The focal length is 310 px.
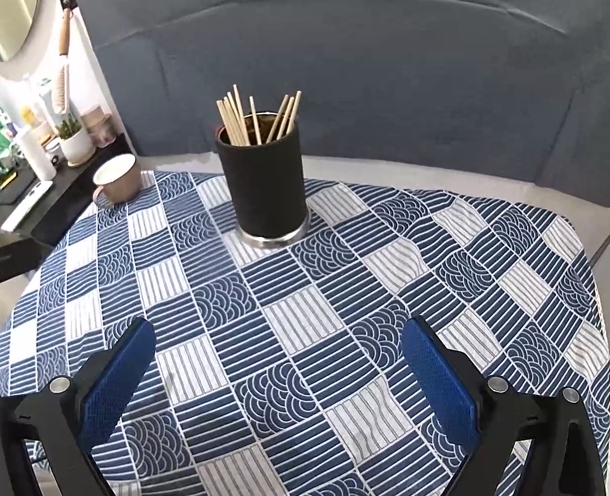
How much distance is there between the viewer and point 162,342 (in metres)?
0.347

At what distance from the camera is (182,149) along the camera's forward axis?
629 millimetres

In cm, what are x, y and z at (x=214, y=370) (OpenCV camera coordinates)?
(-10.1, 14.2, 32.3)

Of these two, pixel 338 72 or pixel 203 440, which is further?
pixel 338 72

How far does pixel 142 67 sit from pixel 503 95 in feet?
2.207

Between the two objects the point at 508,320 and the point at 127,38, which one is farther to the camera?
the point at 127,38

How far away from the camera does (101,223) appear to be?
0.508 metres

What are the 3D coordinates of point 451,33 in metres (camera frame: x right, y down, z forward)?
(0.226, -0.307, 0.331)

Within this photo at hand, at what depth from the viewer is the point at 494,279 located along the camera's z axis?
0.369 meters

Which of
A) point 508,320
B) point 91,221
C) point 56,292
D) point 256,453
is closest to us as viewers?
point 256,453

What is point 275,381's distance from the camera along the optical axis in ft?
1.022

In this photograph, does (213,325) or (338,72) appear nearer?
(213,325)

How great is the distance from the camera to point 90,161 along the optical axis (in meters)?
0.556

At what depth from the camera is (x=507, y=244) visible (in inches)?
16.03

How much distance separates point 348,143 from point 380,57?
0.176 meters

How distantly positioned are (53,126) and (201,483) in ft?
2.943

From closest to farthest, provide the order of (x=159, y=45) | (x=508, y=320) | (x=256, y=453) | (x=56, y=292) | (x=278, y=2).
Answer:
(x=256, y=453)
(x=508, y=320)
(x=278, y=2)
(x=56, y=292)
(x=159, y=45)

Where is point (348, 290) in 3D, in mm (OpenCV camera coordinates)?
(56, 53, 385)

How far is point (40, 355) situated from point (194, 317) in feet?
0.914

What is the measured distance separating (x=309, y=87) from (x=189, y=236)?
1.044ft

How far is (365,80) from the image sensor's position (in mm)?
431

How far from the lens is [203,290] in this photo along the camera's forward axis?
15.63 inches

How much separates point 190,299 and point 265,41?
1.359 feet
